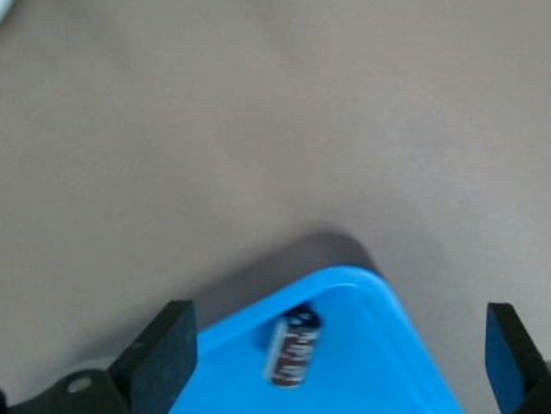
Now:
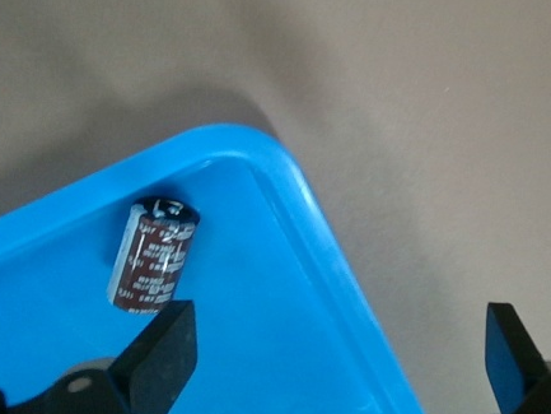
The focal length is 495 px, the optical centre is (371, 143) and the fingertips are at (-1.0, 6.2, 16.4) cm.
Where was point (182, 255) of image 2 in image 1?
[312, 349]
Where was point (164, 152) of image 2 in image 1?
[301, 285]
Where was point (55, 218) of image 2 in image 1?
[234, 333]
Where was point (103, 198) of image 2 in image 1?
[261, 317]
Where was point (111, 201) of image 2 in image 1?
[266, 319]
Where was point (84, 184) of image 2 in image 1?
[252, 311]
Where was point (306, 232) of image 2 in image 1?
[395, 328]
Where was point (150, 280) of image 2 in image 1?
[293, 367]
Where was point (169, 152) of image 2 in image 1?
[305, 285]
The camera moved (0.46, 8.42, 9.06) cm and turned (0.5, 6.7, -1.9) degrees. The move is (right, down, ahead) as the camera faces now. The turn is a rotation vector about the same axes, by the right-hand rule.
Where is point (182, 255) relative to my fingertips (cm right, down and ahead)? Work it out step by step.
In image 1: (312, 349)
Lens distortion: small
Without the rotation = (312, 349) rotated by (-0.5, -6.7, 1.9) degrees = (245, 356)
Parallax in y = 356 − 255 = 101 px
Pixels from centre = 356 − 143 = 213 px
Depth = (focal length × move down − pixels from centre × move ahead) / parallax = (495 × 8.42 − 213 × 9.06) / 101 = (4167.9 − 1929.78) / 101 = 2238.12 / 101 = 22.2 cm
Right of the camera = (x − centre x) × depth / focal length = (182 − 371) × 22.2 / 495 = -8.5 cm
Down from the camera = (y − centre y) × depth / focal length = (255 − 143) × 22.2 / 495 = 5.0 cm
From the fingertips = (right, down, depth) − fingertips = (-8.5, 5.0, 22.2) − (-1.0, 6.2, 16.4) = (-7.5, -1.2, 5.8) cm
Between the fingers? no
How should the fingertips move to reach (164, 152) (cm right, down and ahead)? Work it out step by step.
In image 1: (301, 285)
Lens distortion: small
Without the rotation = (301, 285) rotated by (-0.5, -6.7, 1.9) degrees = (236, 290)
Parallax in y = 290 − 152 = 138 px
Pixels from centre = 290 − 143 = 147 px
Depth = (focal length × move down − pixels from centre × move ahead) / parallax = (495 × 8.42 − 147 × 9.06) / 138 = (4167.9 − 1331.82) / 138 = 2836.08 / 138 = 20.6 cm
Right of the camera = (x − centre x) × depth / focal length = (164 − 371) × 20.6 / 495 = -8.6 cm
Down from the camera = (y − centre y) × depth / focal length = (152 − 143) × 20.6 / 495 = 0.4 cm
From the fingertips = (right, down, depth) − fingertips = (-8.6, 0.4, 20.6) − (-1.0, 6.2, 16.4) = (-7.6, -5.8, 4.2) cm
Between the fingers? no
